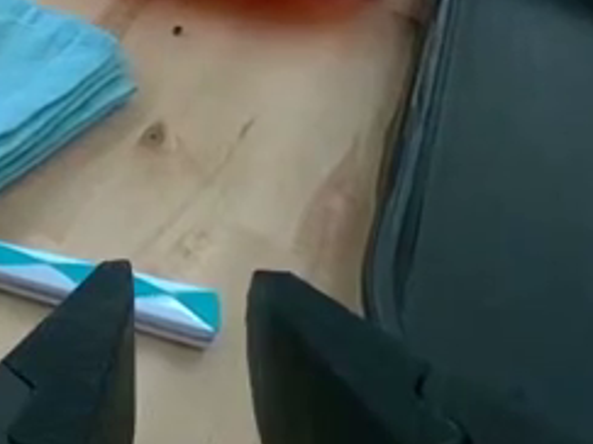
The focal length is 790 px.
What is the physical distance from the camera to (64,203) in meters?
0.206

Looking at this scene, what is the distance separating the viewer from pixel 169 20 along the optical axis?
27.9 centimetres

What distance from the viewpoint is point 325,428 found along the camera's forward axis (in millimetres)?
81

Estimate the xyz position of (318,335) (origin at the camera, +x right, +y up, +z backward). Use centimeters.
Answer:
(0.2, -1.2, -8.6)

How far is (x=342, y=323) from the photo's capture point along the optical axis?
0.293 ft

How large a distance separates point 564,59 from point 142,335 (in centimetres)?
26.9

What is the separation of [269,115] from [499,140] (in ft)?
0.333

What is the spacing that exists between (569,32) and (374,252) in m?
0.221

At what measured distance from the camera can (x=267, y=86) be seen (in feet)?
0.899

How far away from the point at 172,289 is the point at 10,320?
0.042 metres

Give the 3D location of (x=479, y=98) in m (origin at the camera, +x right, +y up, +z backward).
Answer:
(0.070, 0.050, -0.335)

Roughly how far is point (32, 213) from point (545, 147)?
0.210 meters

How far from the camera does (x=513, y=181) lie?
1.009 ft

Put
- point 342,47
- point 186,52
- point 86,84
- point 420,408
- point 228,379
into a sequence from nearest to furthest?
point 420,408
point 228,379
point 86,84
point 186,52
point 342,47

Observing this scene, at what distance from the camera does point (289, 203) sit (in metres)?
0.242

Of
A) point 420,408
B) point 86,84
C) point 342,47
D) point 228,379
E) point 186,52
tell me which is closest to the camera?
point 420,408

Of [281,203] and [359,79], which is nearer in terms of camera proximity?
[281,203]

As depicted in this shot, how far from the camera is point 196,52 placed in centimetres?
27.1

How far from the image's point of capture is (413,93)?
307 millimetres

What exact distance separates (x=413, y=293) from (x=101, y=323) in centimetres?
17.3

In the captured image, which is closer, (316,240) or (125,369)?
(125,369)

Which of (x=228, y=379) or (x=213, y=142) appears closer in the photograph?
(x=228, y=379)

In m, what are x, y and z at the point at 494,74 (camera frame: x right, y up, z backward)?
(0.080, 0.063, -0.353)
